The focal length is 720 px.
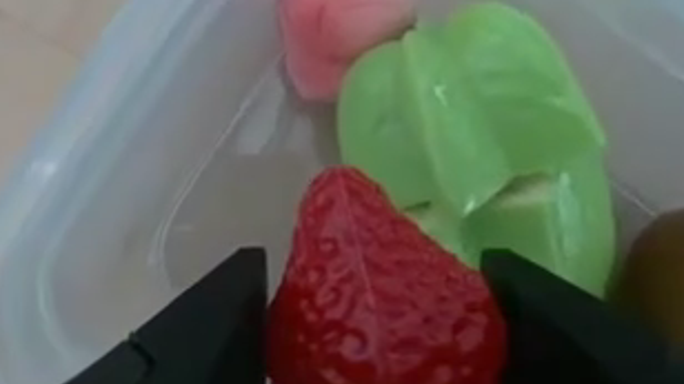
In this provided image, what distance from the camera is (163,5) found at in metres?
0.16

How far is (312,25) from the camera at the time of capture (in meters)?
0.14

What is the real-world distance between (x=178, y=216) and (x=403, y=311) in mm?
86

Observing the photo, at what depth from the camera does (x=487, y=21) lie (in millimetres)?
124

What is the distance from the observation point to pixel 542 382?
0.09 meters

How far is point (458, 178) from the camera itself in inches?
4.78

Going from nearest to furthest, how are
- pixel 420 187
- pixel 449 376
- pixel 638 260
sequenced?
pixel 449 376 → pixel 420 187 → pixel 638 260

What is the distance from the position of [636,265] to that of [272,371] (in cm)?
8.8

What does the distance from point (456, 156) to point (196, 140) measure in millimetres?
65

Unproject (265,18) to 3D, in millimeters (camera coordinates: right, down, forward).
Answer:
(-18, -40, 163)

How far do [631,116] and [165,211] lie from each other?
11.4cm

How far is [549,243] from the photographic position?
125mm

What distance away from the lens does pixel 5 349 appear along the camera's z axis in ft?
0.50

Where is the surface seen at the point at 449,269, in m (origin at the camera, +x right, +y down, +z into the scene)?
(0.013, 0.010, 0.092)

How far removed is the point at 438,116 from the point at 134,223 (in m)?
0.07

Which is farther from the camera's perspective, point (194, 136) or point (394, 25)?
point (194, 136)

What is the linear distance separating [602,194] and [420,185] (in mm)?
35

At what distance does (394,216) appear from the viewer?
0.314 feet

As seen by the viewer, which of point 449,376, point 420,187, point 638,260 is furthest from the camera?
point 638,260

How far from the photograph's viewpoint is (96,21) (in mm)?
157

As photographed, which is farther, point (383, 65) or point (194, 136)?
point (194, 136)

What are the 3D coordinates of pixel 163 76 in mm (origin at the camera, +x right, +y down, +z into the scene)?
(-40, -26, 159)
